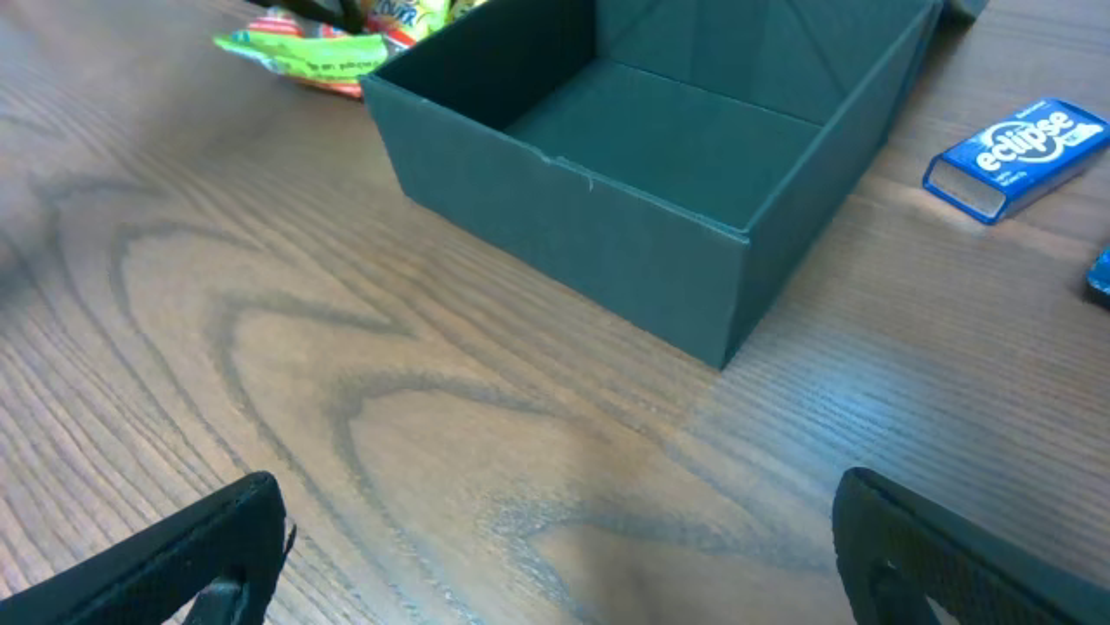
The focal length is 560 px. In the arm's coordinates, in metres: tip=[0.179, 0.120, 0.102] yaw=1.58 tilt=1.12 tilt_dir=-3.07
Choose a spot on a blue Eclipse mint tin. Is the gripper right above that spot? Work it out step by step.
Blue Eclipse mint tin: at (1031, 153)
Going straight down, the gripper lands: below the picture
Error right in the picture ~ 0.216 m
Error up in the picture ~ 0.193 m
Picture right, in the arm's axes = (cos(yaw), sin(yaw)) = (cos(1.58), sin(1.58)) = (-0.009, 1.000)
Picture up, in the arm's axes = (-sin(yaw), cos(yaw)) = (-1.000, -0.009)
Move = error right * picture right + error up * picture up = 0.216 * (-0.009, 1.000) + 0.193 * (-1.000, -0.009) = (-0.195, 0.214) m
Target = tip + move = (0.179, 0.120) + (-0.195, 0.214) = (-0.016, 0.334) m
Distance to move = sqrt((-0.195)**2 + 0.214**2) = 0.290 m
Lined up (within 0.02 m)? 0.290 >= 0.02, so no
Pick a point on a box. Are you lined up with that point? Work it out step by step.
Box: at (642, 138)
Going straight down, the gripper lands: below the picture
Error right in the picture ~ 0.039 m
Error up in the picture ~ 0.257 m
Picture right, in the arm's axes = (cos(yaw), sin(yaw)) = (cos(1.58), sin(1.58)) = (-0.009, 1.000)
Picture up, in the arm's axes = (-sin(yaw), cos(yaw)) = (-1.000, -0.009)
Move = error right * picture right + error up * picture up = 0.039 * (-0.009, 1.000) + 0.257 * (-1.000, -0.009) = (-0.257, 0.037) m
Target = tip + move = (0.179, 0.120) + (-0.257, 0.037) = (-0.078, 0.157) m
Distance to move = sqrt((-0.257)**2 + 0.037**2) = 0.260 m
Lined up (within 0.02 m)? 0.260 >= 0.02, so no
